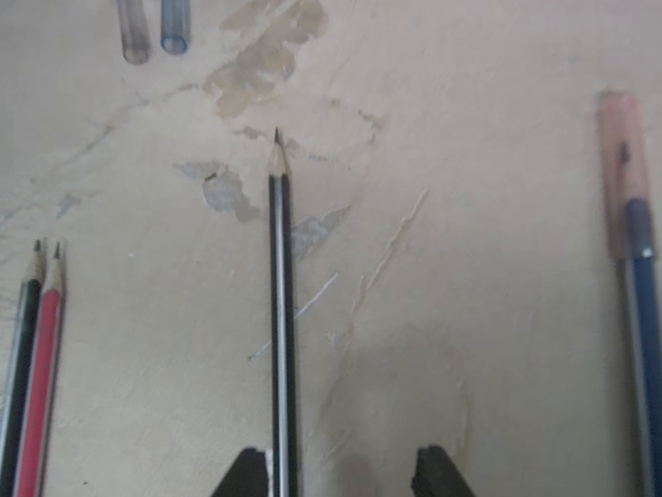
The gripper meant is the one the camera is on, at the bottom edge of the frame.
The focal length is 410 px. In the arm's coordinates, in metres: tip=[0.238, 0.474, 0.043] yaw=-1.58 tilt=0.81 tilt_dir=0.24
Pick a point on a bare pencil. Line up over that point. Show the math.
Bare pencil: pixel (282, 293)
Spot straight below the gripper: (368, 458)
Gap right in the image: about -0.028 m
Gap up in the image: about 0.048 m
Image right, in the arm's axes = (cos(yaw), sin(yaw)) = (cos(-1.58), sin(-1.58)) = (-0.009, -1.000)
Image up, in the arm's axes = (-sin(yaw), cos(yaw)) = (1.000, -0.009)
Move = gap right * image right + gap up * image up = -0.028 * (-0.009, -1.000) + 0.048 * (1.000, -0.009) = (0.048, 0.028) m
New position = tip + move = (0.238, 0.474) + (0.048, 0.028) = (0.286, 0.502) m
Distance to move = sqrt(0.048^2 + 0.028^2) = 0.056 m
Lined up already (within 0.02 m)? 0.056 >= 0.02, so no
